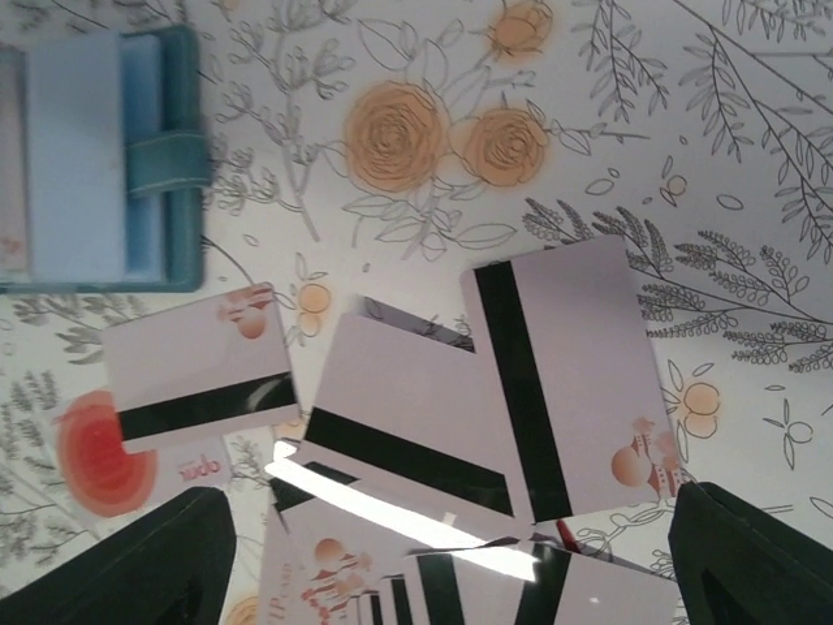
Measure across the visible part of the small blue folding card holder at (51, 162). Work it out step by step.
Actual span: about 9.9 cm
Opposite edges: (49, 43), (52, 291)
Span in pixels = sqrt((52 - 49)^2 + (291 - 43)^2) = 248 px
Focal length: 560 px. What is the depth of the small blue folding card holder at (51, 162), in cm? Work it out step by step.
Distance from the camera = focal length * actual span / span in pixels = 560 * 9.9 / 248 = 22.4 cm
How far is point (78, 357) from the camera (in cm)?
24.1
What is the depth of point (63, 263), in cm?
22.4
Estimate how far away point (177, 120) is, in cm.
21.5
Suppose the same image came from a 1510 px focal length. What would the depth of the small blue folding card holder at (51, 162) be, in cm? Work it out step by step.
Distance from the camera = focal length * actual span / span in pixels = 1510 * 9.9 / 248 = 60.3 cm
